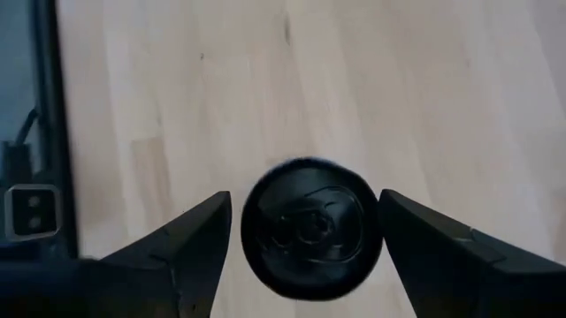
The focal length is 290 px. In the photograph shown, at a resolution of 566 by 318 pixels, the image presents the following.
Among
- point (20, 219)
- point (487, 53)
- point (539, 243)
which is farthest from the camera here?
point (487, 53)

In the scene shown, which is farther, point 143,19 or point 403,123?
point 143,19

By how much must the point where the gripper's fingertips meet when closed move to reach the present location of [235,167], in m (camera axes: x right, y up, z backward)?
(-0.054, 0.011, -0.159)

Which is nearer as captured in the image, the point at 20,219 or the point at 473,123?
the point at 20,219

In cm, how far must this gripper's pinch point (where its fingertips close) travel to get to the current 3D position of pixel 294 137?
16.5

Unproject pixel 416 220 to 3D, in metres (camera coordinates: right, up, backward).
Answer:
(0.037, -0.017, -0.078)

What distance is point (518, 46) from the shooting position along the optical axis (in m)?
0.27

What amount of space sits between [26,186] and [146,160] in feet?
0.30

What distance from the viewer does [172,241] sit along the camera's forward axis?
0.07 m

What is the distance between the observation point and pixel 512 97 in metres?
0.27

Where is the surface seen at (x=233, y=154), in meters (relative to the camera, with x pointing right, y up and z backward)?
(-0.045, 0.005, -0.270)

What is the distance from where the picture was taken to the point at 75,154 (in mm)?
277

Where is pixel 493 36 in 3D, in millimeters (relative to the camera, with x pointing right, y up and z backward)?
(204, 118, -273)

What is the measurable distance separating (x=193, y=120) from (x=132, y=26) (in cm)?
12.0

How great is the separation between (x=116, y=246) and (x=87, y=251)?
28 millimetres

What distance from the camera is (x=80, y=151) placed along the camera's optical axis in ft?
0.91

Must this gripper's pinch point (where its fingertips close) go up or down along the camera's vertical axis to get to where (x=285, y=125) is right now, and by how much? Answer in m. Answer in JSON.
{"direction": "up", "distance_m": 0.050}

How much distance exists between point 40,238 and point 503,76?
43.6 cm

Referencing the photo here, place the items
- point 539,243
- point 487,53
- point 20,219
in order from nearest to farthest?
1. point 20,219
2. point 539,243
3. point 487,53

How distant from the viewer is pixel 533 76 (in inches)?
10.49

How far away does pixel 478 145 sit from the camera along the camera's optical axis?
0.858 feet

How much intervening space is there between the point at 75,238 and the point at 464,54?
16.08 inches

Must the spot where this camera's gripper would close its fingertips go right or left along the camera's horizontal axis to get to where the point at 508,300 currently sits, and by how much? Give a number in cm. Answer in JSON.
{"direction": "right", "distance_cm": 3.0}

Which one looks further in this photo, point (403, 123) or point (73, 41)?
point (73, 41)

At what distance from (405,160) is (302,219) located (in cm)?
19.0

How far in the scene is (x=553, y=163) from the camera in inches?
10.11

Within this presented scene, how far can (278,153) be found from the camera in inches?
10.55
